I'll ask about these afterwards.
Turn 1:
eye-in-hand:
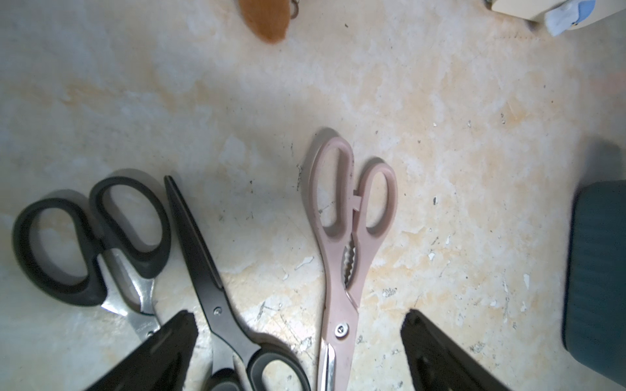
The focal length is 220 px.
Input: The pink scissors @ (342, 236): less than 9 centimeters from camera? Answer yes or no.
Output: no
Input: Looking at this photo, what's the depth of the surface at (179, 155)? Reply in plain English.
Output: 12.1 centimeters, roughly.
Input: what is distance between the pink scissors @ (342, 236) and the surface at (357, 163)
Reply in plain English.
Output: The distance is about 5.3 centimeters.
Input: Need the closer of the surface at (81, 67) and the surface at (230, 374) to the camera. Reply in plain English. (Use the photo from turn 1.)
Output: The surface at (81, 67) is in front.
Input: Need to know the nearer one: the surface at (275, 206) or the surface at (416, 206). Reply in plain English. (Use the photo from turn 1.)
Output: The surface at (275, 206) is the nearer one.
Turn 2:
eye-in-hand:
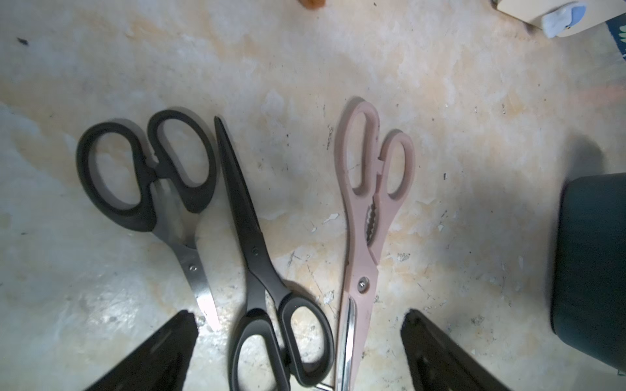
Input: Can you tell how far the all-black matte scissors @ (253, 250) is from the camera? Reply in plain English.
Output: The depth is 13.0 centimeters.
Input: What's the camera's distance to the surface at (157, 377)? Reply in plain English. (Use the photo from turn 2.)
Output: 6.3 centimeters, roughly.
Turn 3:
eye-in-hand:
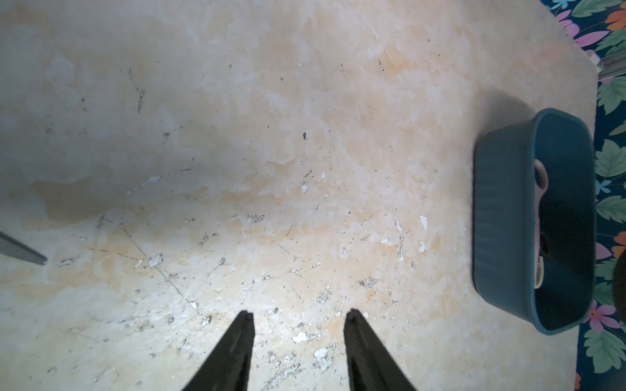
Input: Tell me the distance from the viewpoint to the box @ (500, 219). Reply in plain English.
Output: It's about 26.0 centimeters away.
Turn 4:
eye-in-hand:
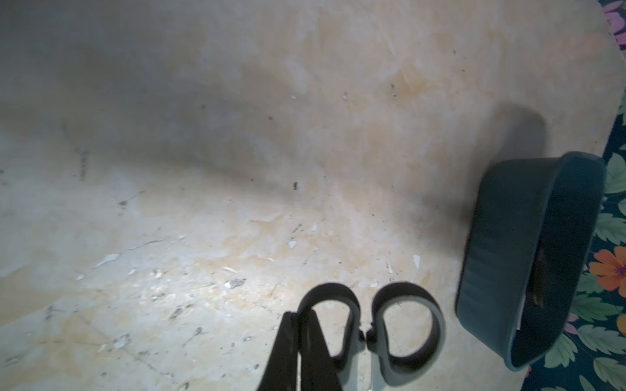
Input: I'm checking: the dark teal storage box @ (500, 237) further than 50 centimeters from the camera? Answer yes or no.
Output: no
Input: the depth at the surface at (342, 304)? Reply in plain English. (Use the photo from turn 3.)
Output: I'd say 21.8 centimeters.
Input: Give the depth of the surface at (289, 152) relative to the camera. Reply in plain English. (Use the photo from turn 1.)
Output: About 14.4 centimeters.
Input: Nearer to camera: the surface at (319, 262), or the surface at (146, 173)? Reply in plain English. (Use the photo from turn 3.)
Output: The closer one is the surface at (146, 173).
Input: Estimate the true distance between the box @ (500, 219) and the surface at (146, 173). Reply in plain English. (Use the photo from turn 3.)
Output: 36.5 centimeters
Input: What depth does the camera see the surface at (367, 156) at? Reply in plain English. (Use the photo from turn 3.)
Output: Roughly 23.3 centimeters from the viewpoint.
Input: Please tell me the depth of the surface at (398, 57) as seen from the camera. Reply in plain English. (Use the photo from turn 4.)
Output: The camera is 19.5 centimeters from the surface at (398, 57).
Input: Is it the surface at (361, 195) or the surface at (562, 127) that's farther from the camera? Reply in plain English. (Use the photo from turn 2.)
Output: Farther: the surface at (562, 127)
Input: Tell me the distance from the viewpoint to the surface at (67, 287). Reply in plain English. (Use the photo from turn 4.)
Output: The camera is 12.8 centimeters from the surface at (67, 287).
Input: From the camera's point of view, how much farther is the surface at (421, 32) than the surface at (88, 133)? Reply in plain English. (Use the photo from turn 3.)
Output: 12.1 centimeters.
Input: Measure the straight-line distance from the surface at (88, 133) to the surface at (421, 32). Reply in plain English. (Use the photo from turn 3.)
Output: roughly 34.5 centimeters
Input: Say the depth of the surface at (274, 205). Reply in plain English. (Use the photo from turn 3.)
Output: Depth: 19.4 centimeters.
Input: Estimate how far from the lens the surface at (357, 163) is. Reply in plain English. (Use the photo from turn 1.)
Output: It's roughly 16.3 centimeters from the lens.
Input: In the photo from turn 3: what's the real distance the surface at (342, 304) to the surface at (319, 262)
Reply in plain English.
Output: Approximately 4.9 centimeters.
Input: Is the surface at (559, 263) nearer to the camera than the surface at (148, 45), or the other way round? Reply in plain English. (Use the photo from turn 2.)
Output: the surface at (148, 45)
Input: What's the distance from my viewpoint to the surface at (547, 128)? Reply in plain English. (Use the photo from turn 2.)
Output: 28.8 centimeters, roughly.
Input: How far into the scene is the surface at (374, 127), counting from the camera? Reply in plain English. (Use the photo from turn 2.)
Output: Approximately 16.4 centimeters.
